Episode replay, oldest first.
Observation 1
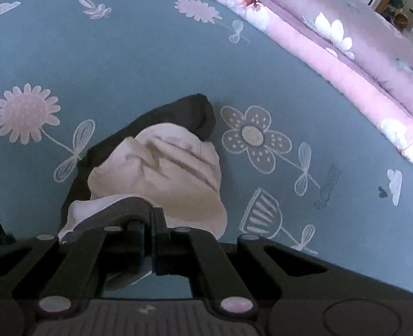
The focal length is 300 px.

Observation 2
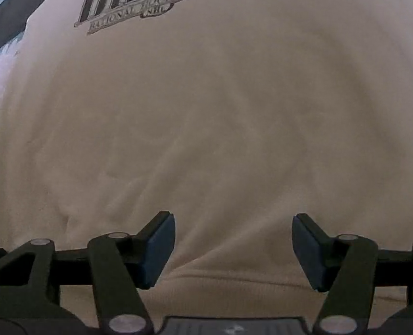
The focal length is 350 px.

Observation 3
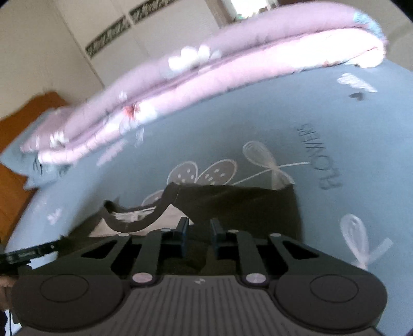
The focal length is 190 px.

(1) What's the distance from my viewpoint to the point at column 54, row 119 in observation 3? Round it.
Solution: 90 cm
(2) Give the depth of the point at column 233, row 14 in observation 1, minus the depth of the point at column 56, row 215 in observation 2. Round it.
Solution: 62 cm
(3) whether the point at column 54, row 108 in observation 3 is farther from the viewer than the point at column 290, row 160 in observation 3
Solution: Yep
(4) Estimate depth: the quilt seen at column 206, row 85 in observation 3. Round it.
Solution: 53 cm
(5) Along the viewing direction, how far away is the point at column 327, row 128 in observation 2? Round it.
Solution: 19 cm
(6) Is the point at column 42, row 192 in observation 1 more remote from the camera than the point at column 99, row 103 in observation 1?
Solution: Nope
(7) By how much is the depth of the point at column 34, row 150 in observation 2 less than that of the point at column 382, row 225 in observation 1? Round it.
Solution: 34 cm
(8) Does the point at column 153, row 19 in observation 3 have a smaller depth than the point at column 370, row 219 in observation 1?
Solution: Nope
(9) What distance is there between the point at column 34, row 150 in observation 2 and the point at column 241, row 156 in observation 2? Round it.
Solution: 21 cm
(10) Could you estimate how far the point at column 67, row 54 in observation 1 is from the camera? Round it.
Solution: 60 cm
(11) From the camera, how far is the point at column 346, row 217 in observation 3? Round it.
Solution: 16 cm
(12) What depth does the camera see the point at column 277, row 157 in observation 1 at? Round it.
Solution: 64 cm
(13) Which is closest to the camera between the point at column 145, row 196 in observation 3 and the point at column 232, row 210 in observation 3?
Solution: The point at column 232, row 210 in observation 3
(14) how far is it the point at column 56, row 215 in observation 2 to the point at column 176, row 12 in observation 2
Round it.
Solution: 19 cm
